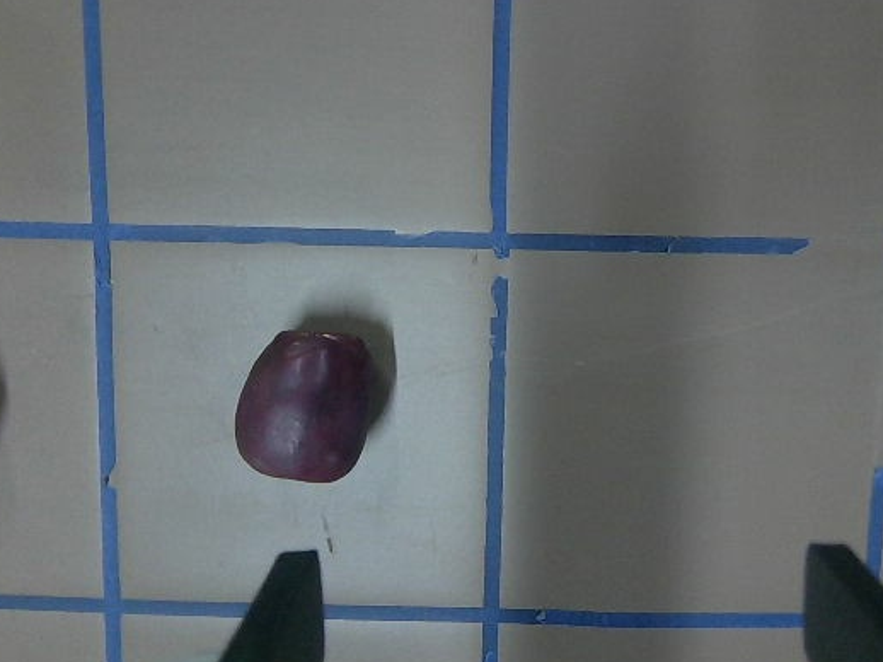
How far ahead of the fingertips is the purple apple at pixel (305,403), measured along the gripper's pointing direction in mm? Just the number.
262
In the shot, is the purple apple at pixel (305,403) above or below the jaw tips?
above
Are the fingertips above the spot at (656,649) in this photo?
yes
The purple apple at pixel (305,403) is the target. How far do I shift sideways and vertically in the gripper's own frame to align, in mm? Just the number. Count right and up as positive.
[-117, -39]
